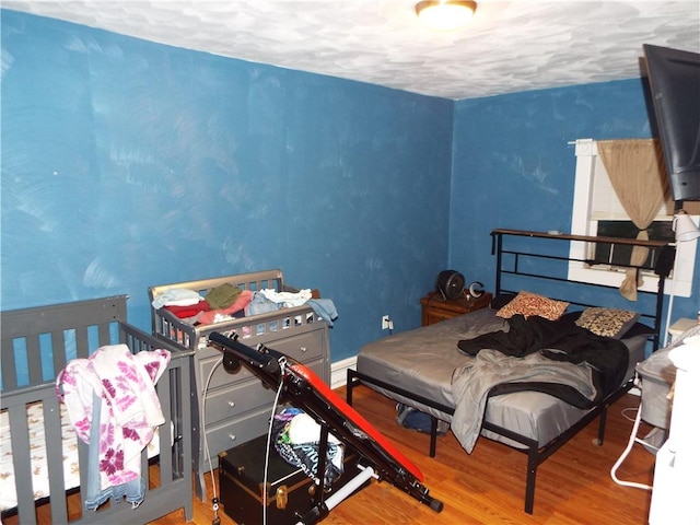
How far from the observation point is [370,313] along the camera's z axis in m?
4.10

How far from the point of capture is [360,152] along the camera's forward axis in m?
3.81

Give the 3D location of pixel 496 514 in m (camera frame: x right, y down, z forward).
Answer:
(0.70, 1.21, 2.36)

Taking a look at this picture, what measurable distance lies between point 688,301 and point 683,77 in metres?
2.49

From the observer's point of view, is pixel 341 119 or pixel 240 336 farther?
pixel 341 119

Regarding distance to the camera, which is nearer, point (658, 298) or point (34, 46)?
point (34, 46)

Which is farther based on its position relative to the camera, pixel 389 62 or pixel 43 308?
pixel 389 62

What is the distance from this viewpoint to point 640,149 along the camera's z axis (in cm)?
357

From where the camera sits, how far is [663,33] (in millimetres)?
2475

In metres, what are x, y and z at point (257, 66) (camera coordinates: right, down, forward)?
(-0.58, -1.24, 3.11)

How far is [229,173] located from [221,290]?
751 millimetres

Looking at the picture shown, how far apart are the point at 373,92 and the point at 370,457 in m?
2.82

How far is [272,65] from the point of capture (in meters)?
3.18

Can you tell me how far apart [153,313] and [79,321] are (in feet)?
1.23

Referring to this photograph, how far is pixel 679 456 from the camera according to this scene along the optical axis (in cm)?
100

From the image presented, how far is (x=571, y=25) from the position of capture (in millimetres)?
2363

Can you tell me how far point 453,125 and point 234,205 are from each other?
2.46 metres

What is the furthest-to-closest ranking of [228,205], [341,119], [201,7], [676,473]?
[341,119], [228,205], [201,7], [676,473]

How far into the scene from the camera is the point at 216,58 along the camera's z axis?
2918mm

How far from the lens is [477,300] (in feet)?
14.1

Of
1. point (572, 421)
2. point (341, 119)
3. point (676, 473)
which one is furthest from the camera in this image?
point (341, 119)

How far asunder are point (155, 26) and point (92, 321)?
59.7 inches

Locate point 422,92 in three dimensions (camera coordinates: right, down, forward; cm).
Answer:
(61, -144, 416)
